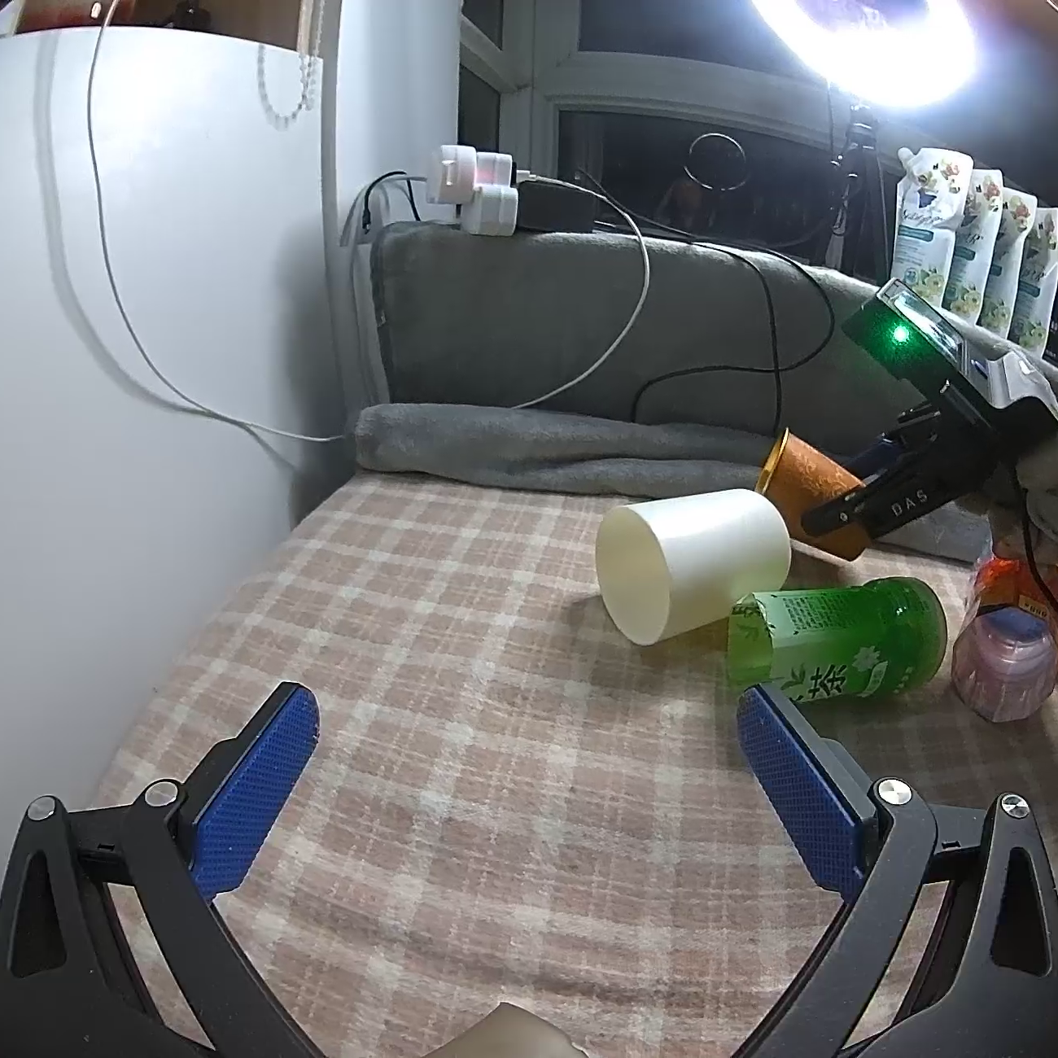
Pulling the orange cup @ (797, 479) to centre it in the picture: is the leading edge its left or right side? Left.
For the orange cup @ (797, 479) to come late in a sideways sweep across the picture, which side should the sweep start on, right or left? Left.
